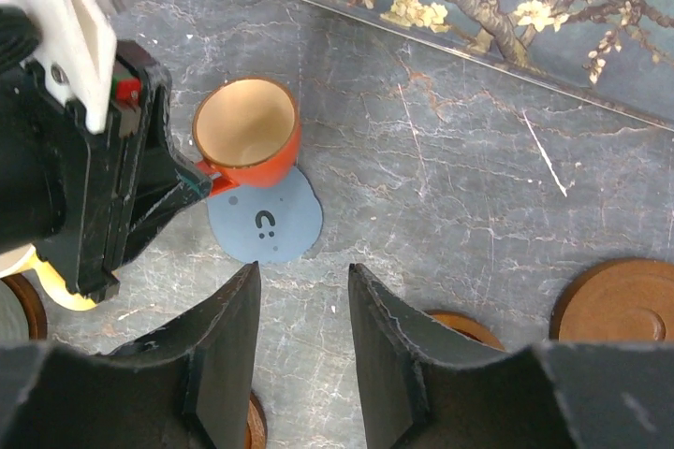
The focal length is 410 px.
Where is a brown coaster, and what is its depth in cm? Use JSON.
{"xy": [636, 299], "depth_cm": 28.2}
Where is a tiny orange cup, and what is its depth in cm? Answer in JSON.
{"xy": [247, 125], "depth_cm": 25.3}
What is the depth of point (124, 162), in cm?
13.9
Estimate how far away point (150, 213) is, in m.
0.20
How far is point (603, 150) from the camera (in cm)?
28.3
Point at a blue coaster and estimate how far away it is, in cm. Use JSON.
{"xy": [267, 220], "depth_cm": 30.4}
